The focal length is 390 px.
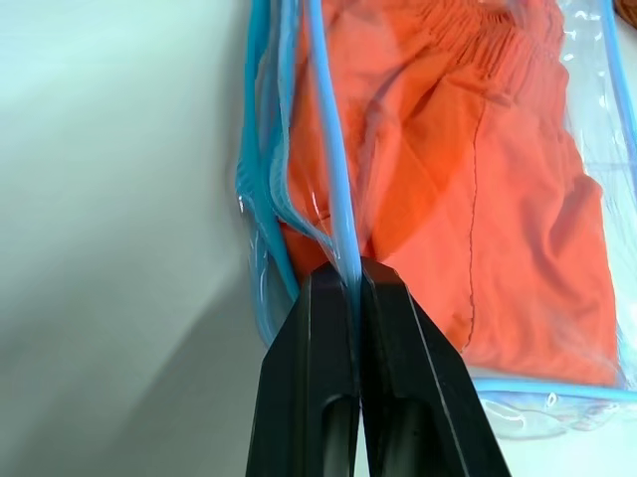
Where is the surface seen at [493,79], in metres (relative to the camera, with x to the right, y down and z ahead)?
(0.073, -0.065, 0.159)

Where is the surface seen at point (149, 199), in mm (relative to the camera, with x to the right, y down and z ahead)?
(-45, -11, 108)

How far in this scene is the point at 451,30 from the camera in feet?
0.53

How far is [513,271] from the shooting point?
132 millimetres

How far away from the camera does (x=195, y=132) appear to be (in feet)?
0.39

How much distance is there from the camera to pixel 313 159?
9.8cm

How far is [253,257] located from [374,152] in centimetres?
4.6

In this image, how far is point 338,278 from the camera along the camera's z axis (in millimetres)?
77

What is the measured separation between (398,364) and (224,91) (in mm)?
106

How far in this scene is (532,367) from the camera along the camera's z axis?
125mm

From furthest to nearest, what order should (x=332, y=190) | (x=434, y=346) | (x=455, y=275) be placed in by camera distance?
(x=455, y=275), (x=332, y=190), (x=434, y=346)

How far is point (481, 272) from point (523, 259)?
0.02m

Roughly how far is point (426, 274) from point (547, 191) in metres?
0.08

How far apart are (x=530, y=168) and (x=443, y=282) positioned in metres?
0.07

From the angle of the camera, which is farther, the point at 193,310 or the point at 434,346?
the point at 193,310

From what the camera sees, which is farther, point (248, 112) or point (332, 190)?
point (248, 112)

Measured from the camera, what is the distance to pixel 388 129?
0.12m

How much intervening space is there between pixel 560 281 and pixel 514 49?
10.6 cm

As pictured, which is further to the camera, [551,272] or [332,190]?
[551,272]

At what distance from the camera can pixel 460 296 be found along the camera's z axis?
0.12 meters

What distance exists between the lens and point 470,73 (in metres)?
0.15

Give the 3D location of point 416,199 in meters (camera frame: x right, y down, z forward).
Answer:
(0.030, -0.011, 0.114)

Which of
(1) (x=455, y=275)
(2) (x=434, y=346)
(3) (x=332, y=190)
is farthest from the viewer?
(1) (x=455, y=275)
